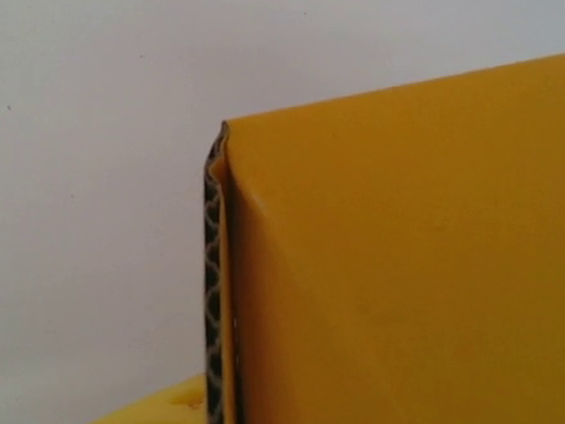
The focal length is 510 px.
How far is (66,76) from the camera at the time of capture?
26.4 centimetres

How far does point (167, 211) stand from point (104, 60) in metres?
0.10

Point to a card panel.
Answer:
(440,313)

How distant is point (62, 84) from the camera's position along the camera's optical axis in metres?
0.26

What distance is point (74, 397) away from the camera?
0.20m

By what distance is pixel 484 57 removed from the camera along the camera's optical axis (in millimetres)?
372

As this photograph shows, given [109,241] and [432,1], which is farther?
[432,1]

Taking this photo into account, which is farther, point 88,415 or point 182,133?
point 182,133

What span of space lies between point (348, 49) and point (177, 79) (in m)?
0.12

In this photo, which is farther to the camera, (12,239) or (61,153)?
(61,153)

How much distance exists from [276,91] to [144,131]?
84mm

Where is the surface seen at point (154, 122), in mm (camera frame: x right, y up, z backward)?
(-69, 48, -267)

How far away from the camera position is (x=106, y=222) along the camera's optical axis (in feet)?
0.77

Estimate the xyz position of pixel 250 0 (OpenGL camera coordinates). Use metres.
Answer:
(-0.021, 0.139, -0.331)

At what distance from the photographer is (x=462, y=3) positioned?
1.296 ft

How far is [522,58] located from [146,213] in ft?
0.99

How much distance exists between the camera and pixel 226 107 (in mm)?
286

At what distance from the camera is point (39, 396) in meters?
0.20
